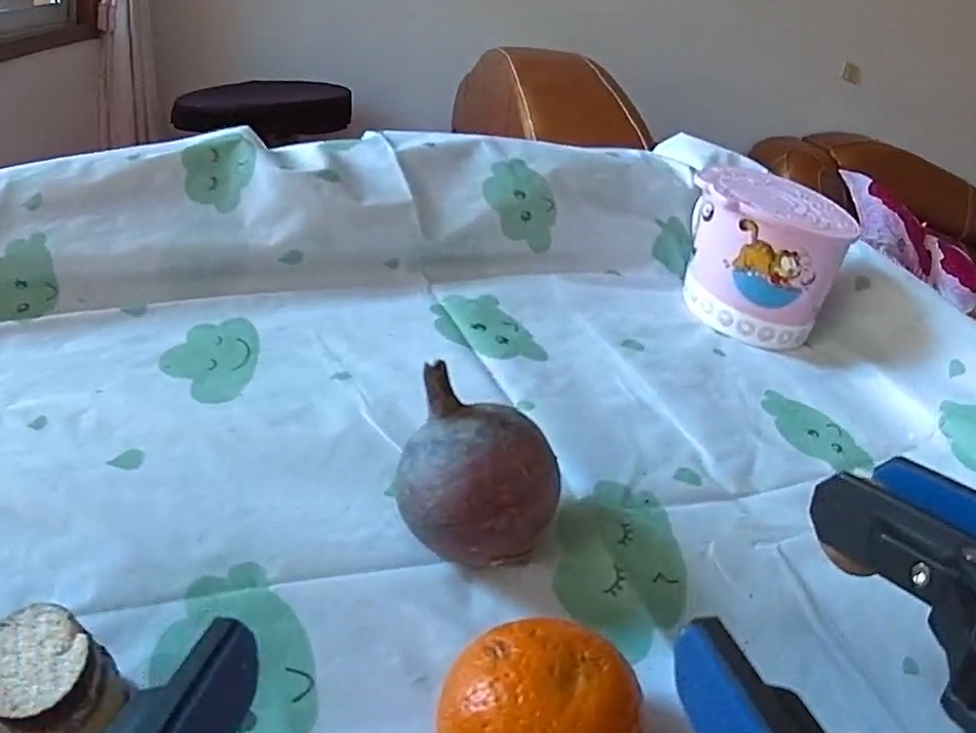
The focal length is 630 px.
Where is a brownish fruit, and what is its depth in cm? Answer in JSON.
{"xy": [479, 482], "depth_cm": 16.3}
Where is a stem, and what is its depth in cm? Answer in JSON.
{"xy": [439, 394], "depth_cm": 17.1}
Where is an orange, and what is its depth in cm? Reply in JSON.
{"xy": [542, 699], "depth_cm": 12.0}
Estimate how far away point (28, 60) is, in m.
1.21
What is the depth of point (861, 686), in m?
0.16
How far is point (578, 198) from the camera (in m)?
0.36
